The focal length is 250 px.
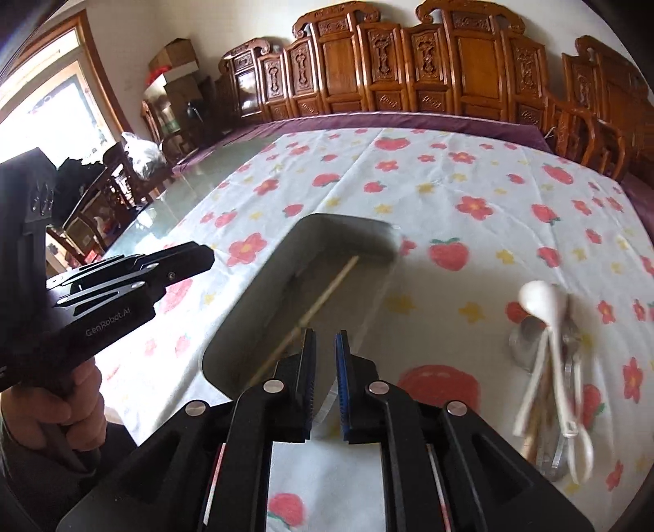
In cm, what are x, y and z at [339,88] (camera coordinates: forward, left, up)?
(106.8, -7.6, 100.0)

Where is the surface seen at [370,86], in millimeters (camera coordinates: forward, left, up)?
(988, -224, 951)

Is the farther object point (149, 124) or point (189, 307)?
point (149, 124)

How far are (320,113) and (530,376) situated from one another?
1.49 metres

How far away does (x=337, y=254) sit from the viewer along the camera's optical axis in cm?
30.3

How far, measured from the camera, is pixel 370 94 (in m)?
1.02

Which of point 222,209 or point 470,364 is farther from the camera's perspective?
point 222,209

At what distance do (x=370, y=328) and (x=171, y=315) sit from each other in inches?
10.92

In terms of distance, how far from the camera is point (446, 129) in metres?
0.76

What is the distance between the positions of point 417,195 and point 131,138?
2.12m

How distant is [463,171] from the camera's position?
367 millimetres

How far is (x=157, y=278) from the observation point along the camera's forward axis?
0.381 feet

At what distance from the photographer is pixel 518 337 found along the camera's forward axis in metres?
0.18

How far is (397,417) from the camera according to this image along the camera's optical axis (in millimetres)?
63

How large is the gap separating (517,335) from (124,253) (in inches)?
31.28

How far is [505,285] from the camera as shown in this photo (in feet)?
0.72

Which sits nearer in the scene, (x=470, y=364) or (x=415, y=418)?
(x=415, y=418)

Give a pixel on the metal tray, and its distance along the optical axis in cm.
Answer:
(368, 227), 25.9 cm
